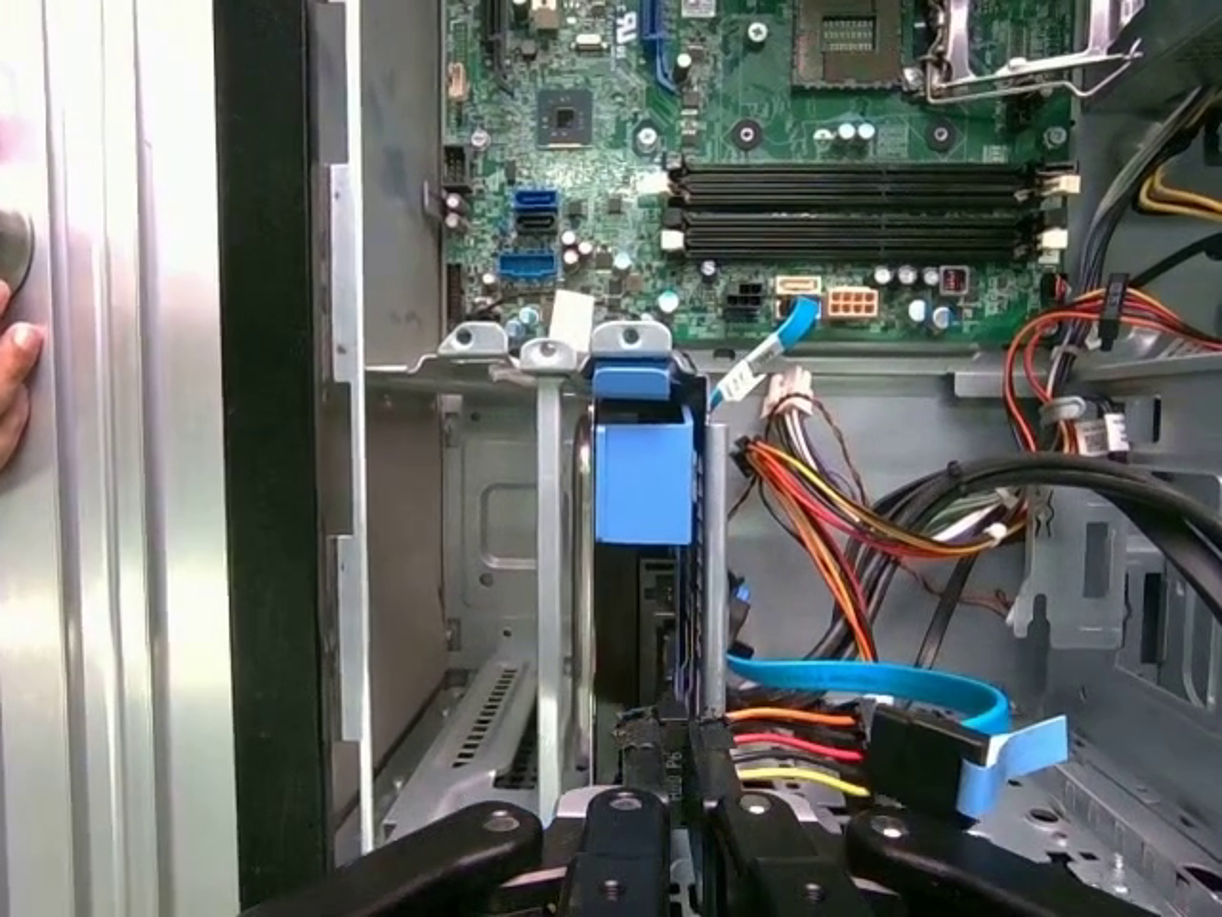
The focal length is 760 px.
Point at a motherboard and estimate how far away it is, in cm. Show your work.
Location: (684, 163)
Opposite edges: (443, 173), (1070, 173)
Span in the image = 1070 − 443 = 627 px
Physical span ≈ 24.0 cm
Distance = focal length × physical span ÷ span in the image = 760 × 24.0 ÷ 627 = 29.1 cm
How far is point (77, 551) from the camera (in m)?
0.338
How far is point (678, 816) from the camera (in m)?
0.134
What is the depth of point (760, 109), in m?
0.300
